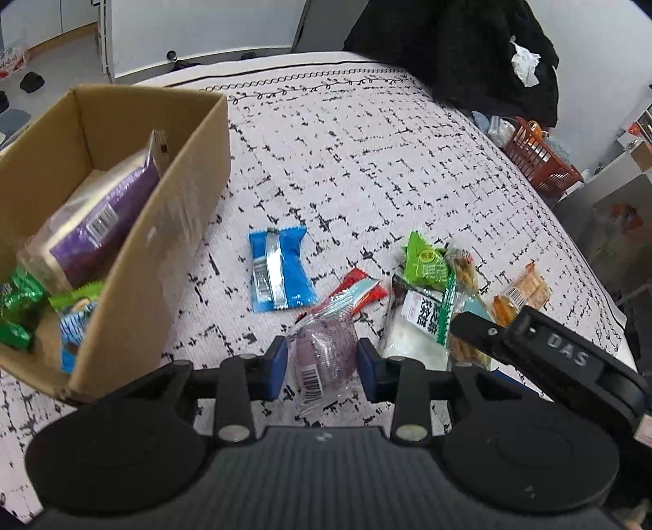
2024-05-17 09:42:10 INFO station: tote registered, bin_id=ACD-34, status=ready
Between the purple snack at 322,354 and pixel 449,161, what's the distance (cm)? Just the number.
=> 32.9
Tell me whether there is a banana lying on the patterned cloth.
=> No, there isn't.
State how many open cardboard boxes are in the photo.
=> There is one open cardboard box.
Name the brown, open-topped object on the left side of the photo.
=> It is a cardboard box.
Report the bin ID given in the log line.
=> The bin ID is ACD-34.
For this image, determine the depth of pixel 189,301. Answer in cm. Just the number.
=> 19.4
